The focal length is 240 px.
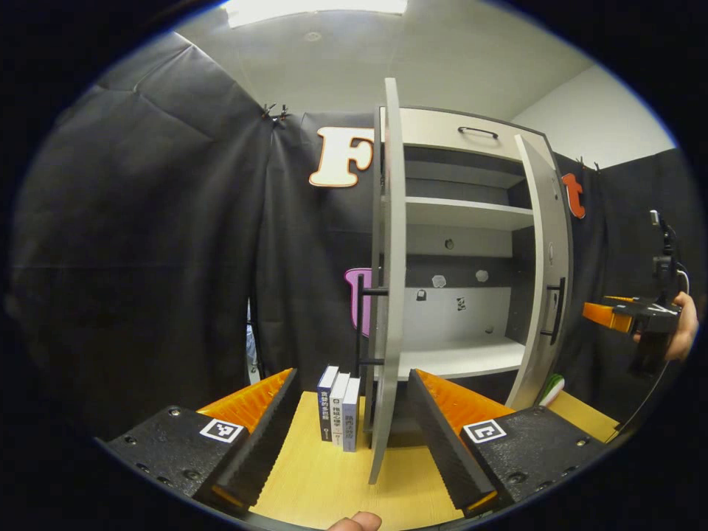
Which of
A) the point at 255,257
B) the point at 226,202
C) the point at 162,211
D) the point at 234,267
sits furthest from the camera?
the point at 255,257

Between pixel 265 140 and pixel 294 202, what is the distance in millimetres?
322

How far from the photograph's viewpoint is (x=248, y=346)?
0.767 metres

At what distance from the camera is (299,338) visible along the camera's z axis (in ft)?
2.688

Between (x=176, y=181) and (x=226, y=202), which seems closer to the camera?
(x=176, y=181)

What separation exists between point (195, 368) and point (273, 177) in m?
0.759

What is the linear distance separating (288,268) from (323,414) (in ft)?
1.832

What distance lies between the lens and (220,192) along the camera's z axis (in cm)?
53.7

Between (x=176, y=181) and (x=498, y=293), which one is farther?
(x=498, y=293)

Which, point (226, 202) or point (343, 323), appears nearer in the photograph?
point (226, 202)

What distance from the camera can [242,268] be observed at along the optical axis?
26.59 inches

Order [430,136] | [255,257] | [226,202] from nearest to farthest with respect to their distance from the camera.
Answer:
[430,136], [226,202], [255,257]

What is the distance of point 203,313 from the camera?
19.52 inches

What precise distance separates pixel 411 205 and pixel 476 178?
0.325 meters

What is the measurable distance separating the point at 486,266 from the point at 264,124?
101.8cm

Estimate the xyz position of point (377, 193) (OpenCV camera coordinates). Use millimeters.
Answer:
(49, -167, 461)

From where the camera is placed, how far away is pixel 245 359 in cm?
66.7

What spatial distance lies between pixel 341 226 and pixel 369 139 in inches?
16.18

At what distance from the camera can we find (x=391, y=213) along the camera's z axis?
21.3 centimetres

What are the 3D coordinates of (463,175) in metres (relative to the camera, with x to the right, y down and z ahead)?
(0.337, -0.319, 0.625)

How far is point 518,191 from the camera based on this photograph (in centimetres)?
61.1

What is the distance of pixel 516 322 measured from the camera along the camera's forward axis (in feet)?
2.059

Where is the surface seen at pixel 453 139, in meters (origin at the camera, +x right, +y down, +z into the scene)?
(0.238, -0.346, 0.458)
